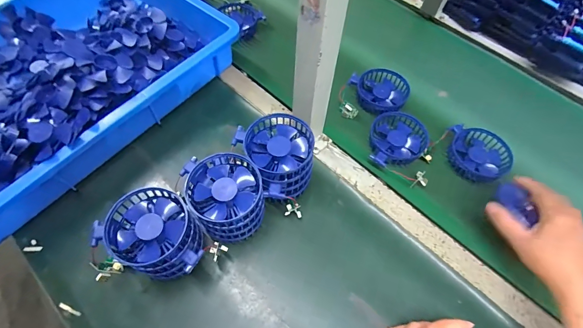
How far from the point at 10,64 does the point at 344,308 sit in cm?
67.1

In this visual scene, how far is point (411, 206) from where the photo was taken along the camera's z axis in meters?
0.465

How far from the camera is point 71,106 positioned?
41.3 centimetres

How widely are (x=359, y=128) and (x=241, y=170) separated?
24.8 cm

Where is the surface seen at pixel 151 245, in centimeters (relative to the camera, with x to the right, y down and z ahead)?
(-15.4, 9.0, 33.9)

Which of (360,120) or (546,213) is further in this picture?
(360,120)

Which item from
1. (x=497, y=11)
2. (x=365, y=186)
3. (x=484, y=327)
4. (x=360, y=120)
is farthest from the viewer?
(x=497, y=11)

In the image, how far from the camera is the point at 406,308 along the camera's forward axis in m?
0.405

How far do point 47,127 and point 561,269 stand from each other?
0.625 meters

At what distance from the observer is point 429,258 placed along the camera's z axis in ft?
1.381

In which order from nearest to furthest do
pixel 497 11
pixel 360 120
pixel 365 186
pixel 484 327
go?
pixel 484 327 < pixel 365 186 < pixel 360 120 < pixel 497 11

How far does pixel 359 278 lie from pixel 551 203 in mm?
246

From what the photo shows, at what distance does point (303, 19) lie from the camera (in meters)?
0.347

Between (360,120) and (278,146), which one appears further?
(360,120)

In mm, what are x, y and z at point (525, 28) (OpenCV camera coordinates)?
(435, -251, 612)

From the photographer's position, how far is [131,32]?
0.491 metres

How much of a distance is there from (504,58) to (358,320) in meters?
0.575

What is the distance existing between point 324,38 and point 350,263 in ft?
0.946

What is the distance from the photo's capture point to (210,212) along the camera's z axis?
0.359 meters

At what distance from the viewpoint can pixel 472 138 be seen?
52.2cm

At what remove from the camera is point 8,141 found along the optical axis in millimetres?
397

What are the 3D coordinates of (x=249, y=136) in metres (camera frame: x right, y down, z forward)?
(-0.054, -0.034, 0.403)

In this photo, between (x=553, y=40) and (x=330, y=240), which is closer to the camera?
(x=330, y=240)
